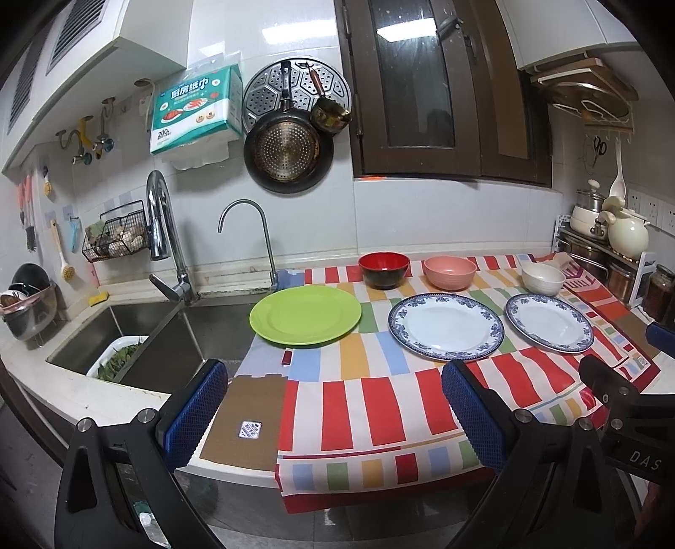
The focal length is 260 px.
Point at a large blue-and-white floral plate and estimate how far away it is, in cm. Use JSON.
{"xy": [441, 327], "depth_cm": 41.7}
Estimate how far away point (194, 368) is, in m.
0.619
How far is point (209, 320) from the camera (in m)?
0.622
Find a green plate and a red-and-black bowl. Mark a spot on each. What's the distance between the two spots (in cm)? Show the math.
Green plate: pixel (303, 315), depth ≈ 48.1 cm
Red-and-black bowl: pixel (378, 275), depth ≈ 52.5 cm
Gap in the image plane ≈ 16.7 cm
Depth gap = 52.5 - 48.1 = 4.4 cm
Distance = √(gap in the image plane² + depth gap²) = √(16.7² + 4.4²) = 17.3 cm
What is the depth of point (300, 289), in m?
0.558
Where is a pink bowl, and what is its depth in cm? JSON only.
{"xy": [441, 277], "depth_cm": 50.1}
